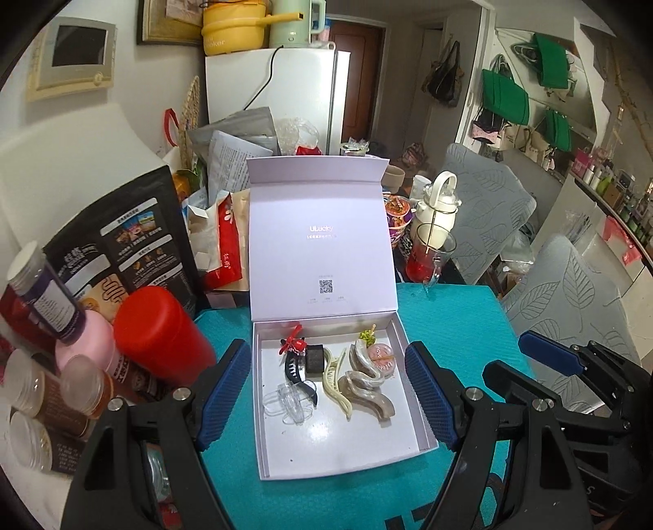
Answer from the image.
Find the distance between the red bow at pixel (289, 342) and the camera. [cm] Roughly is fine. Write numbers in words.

Thirty-four centimetres

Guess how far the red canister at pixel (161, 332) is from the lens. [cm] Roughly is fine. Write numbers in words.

Twenty-three centimetres

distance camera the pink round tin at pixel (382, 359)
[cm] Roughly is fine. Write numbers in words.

Thirty-seven centimetres

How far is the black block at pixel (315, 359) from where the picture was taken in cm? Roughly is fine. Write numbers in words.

Thirty-four centimetres

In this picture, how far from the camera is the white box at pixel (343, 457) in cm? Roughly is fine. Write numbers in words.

Twenty-seven centimetres

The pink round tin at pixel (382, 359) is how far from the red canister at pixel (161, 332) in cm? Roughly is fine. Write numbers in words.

Thirty-one centimetres

